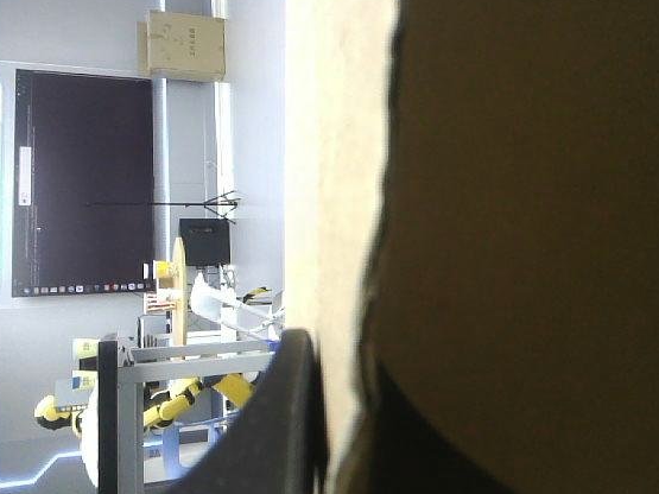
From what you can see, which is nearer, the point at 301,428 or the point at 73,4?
the point at 301,428

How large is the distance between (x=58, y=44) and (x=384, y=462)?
14.691 ft

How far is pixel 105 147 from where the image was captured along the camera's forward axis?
4.091m

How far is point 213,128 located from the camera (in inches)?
173.08

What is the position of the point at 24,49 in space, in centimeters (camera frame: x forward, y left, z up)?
(383.2, 201.7, 131.0)

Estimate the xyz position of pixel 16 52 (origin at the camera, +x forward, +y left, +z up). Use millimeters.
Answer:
(3814, 2062, 1280)

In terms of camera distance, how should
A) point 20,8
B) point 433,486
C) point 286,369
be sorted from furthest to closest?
point 20,8, point 286,369, point 433,486

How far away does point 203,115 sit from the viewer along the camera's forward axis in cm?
436.6

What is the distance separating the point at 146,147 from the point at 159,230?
61.0 cm

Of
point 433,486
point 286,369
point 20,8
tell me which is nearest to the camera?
point 433,486

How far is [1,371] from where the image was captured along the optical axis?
12.595 feet

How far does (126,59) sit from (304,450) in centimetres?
446.4

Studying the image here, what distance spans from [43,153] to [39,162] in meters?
0.061

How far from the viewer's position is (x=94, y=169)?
4.070m

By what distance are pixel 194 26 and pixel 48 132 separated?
4.096 feet

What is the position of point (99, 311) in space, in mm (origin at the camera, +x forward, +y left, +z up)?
(4067, 1588, -445)

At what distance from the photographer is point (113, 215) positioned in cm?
412.5

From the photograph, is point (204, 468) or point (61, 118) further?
point (61, 118)

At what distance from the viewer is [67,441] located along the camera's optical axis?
4007 millimetres

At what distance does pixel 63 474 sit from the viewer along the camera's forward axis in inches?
157.30

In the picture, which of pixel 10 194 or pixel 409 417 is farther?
pixel 10 194

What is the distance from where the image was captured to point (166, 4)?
4174 mm

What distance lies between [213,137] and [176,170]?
37.8cm
